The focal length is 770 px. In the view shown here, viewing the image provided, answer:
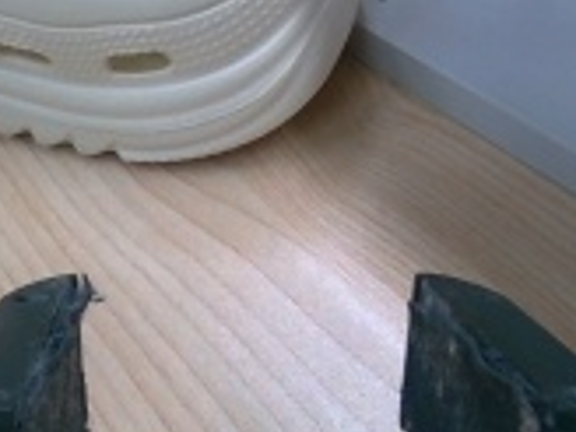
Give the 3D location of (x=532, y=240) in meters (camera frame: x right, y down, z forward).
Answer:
(0.057, 0.006, 0.191)

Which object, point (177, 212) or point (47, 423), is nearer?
point (47, 423)

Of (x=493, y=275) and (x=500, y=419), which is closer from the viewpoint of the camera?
(x=500, y=419)

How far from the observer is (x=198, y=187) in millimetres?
214

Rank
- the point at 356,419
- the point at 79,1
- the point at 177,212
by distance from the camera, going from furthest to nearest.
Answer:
the point at 177,212 → the point at 79,1 → the point at 356,419

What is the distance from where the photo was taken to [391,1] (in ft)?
0.778

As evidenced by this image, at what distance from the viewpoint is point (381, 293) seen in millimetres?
187

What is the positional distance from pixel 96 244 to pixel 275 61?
68 millimetres

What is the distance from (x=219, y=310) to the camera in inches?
7.42

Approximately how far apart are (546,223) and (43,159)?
0.142 meters

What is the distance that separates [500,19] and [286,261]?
3.69 inches

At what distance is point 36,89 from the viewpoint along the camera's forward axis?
217 millimetres

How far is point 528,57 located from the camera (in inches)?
8.54

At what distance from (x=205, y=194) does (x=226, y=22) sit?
0.047m

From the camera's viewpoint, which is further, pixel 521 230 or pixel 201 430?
pixel 521 230

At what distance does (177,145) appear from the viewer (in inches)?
8.48

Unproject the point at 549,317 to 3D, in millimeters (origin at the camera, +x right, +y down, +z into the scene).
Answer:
(58, 23, 178)

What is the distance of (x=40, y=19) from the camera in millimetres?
196

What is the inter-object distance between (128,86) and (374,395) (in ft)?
0.339

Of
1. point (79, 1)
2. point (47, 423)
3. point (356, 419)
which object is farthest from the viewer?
point (79, 1)

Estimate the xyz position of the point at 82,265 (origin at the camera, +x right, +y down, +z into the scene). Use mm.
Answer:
(-56, 13, 203)

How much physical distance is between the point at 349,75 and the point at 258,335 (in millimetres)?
90

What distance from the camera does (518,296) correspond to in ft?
0.598
